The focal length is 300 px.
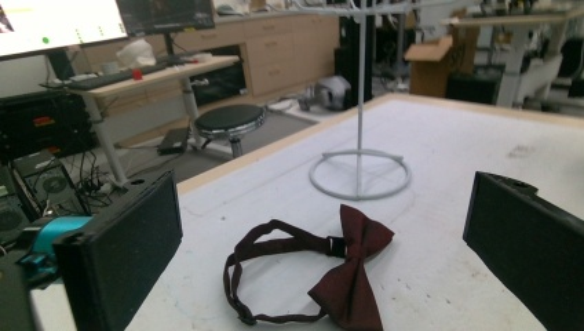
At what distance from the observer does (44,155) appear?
4.630 feet

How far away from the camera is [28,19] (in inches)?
47.22

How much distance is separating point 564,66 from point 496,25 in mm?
1723

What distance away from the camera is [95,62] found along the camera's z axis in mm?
2040

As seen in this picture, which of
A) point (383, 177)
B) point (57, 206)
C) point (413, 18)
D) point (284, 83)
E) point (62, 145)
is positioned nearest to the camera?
point (383, 177)

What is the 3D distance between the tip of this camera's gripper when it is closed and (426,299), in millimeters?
181

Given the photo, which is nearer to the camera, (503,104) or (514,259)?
(514,259)

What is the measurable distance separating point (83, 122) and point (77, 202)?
3.732ft

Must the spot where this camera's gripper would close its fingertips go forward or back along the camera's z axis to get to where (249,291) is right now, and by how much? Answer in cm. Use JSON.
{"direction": "forward", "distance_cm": 13.9}

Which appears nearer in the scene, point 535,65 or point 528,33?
point 528,33

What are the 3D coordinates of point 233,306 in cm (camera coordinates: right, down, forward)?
(-4.4, 11.0, 23.0)

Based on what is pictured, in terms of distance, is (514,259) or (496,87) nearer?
(514,259)

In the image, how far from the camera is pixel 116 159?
162.3 centimetres

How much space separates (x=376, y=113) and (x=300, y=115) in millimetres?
2045

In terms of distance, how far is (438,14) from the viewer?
3783mm

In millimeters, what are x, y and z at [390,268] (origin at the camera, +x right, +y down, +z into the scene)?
(88, 91, 262)

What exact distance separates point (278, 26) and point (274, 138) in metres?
1.324

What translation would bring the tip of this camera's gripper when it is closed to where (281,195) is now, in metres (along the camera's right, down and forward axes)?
(-0.022, 0.032, 0.269)

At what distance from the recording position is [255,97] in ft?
9.921

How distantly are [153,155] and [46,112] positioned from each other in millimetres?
800

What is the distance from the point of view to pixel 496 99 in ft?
6.422

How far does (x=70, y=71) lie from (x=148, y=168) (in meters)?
0.742

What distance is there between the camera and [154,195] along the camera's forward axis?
0.250 ft

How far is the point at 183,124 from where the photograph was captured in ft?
8.462

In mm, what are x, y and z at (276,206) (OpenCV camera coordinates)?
(-18, 50, 362)

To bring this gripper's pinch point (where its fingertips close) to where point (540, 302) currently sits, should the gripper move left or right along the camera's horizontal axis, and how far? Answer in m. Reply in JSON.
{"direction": "right", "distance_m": 0.047}

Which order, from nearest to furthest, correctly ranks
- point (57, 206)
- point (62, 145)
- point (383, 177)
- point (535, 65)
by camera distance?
1. point (383, 177)
2. point (57, 206)
3. point (535, 65)
4. point (62, 145)
